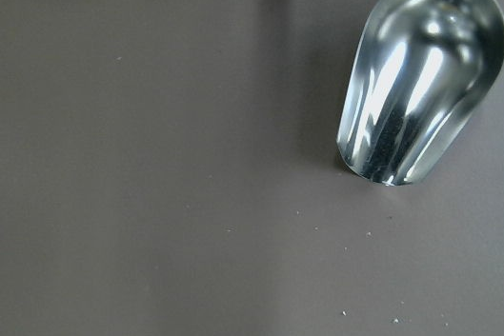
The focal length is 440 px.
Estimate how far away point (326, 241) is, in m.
0.34
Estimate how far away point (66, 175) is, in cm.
33.8
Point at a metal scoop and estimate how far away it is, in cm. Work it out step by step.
Pixel: (419, 80)
Edges: (356, 56), (489, 89)
Size in pixels = sqrt((489 - 356)^2 + (89 - 56)^2) = 137 px
True size: about 9.4 cm
Depth = focal length * true size / size in pixels = 440 * 9.4 / 137 = 30.2 cm
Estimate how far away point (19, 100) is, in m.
0.34
